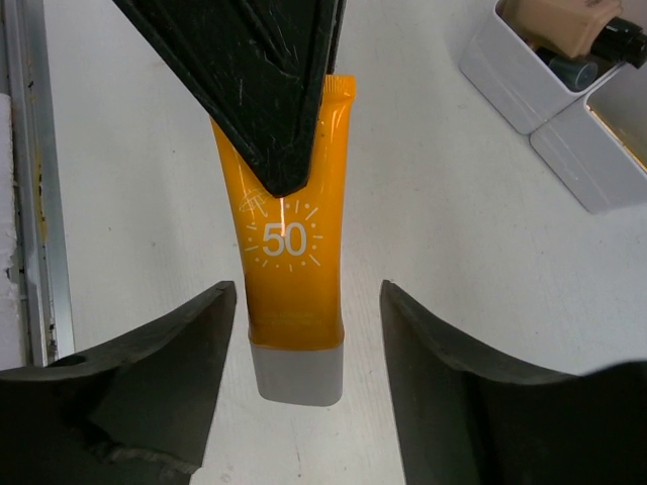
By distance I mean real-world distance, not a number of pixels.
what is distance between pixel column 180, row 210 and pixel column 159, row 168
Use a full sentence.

Between pixel column 180, row 210 and pixel column 159, row 168, the distance is 4.1 cm.

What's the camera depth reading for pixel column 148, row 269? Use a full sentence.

The distance between the lens and pixel column 148, row 269 is 31.5 cm.

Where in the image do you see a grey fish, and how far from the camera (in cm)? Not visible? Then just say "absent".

absent

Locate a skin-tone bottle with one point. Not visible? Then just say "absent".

column 566, row 25

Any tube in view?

Yes

